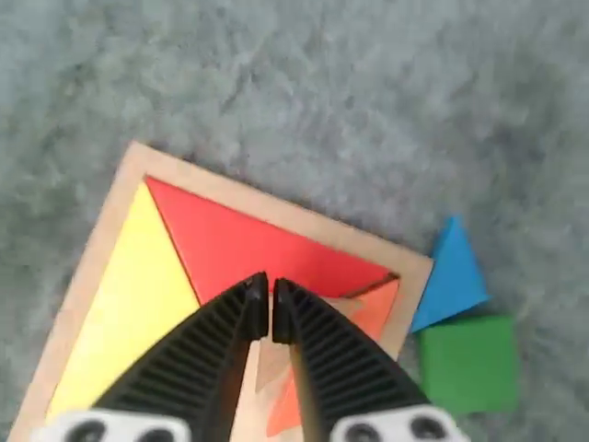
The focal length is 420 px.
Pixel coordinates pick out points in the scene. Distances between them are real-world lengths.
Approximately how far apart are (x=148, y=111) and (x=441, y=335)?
14.0 centimetres

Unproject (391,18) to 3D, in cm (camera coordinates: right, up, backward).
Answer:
(3.9, 7.6, -16.1)

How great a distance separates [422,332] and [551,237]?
0.211 feet

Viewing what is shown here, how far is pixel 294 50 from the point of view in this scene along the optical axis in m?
0.16

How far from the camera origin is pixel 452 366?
0.16 metres

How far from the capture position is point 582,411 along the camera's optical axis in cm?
17.0

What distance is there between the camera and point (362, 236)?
0.16 metres

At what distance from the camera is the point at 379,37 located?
16.1cm

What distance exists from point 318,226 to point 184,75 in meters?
0.08

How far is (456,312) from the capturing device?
6.30 inches

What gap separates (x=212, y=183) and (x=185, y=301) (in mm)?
44

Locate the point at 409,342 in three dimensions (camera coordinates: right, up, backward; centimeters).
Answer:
(4.8, -5.0, -16.7)

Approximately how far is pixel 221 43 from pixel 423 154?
89mm

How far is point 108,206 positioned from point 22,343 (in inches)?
2.61

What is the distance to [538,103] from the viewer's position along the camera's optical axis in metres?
0.16

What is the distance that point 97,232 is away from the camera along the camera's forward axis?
0.499 ft

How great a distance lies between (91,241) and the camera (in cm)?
15.2

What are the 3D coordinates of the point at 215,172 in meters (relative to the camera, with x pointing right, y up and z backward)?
(-0.029, 0.017, -0.161)
